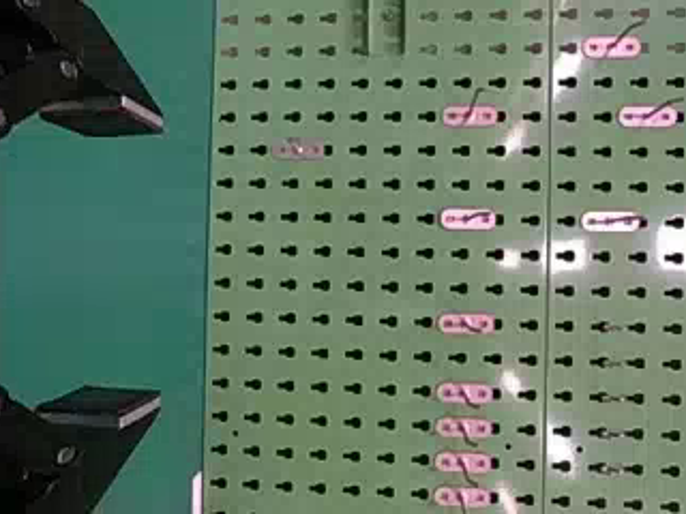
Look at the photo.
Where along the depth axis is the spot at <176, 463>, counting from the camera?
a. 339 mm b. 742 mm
b
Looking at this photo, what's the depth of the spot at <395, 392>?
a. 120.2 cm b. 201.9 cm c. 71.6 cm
c
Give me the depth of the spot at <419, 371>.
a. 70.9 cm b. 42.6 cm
a
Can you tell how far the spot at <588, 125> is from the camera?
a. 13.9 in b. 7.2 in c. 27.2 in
c
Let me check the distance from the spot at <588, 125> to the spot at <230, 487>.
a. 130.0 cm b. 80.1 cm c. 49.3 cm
b
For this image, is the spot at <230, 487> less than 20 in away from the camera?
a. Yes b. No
b
